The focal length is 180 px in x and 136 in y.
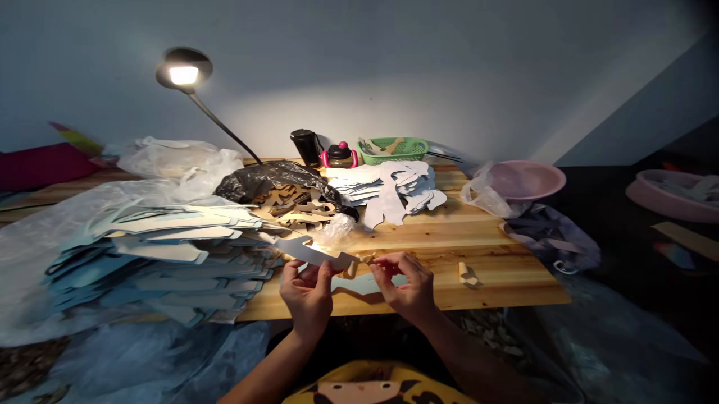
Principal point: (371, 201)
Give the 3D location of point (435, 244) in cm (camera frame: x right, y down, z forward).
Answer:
(16.5, 14.7, 45.9)

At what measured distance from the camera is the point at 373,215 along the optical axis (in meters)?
0.52

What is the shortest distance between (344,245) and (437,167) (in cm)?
60.6

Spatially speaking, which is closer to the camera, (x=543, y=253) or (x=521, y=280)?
(x=521, y=280)

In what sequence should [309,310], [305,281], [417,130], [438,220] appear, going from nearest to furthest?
[309,310] < [305,281] < [438,220] < [417,130]

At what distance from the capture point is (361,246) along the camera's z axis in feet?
1.49

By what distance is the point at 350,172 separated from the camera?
0.61m

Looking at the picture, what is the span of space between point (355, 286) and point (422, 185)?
428mm

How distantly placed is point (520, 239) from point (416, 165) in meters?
0.41

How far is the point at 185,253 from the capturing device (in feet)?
0.92

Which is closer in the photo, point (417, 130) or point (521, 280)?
point (521, 280)

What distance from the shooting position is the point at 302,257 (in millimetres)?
262

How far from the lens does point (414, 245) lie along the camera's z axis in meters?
0.46

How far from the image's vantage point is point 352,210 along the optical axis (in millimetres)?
442

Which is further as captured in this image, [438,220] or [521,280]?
[438,220]

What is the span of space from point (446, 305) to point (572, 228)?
52.4 cm

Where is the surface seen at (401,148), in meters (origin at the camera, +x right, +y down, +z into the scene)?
(0.133, -0.324, 0.802)

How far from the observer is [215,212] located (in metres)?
0.34

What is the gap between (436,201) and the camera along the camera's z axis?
1.759 feet

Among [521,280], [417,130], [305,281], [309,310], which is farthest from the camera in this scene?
[417,130]

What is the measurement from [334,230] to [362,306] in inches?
8.58

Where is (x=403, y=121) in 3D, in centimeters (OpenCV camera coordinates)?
(13.3, -44.7, 73.5)

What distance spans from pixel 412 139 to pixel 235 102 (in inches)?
27.10
